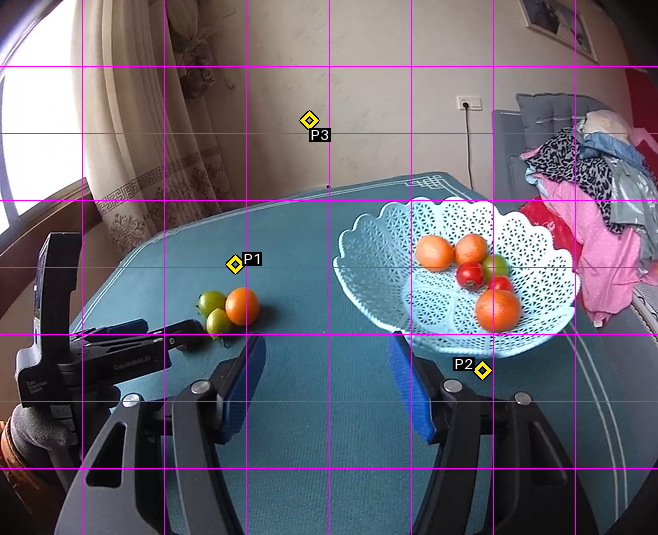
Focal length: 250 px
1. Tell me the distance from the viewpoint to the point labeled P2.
15.4 centimeters
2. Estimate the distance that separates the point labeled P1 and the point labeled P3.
123.0 centimeters
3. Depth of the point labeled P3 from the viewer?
125.4 centimeters
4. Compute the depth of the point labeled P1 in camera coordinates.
36.2 centimeters
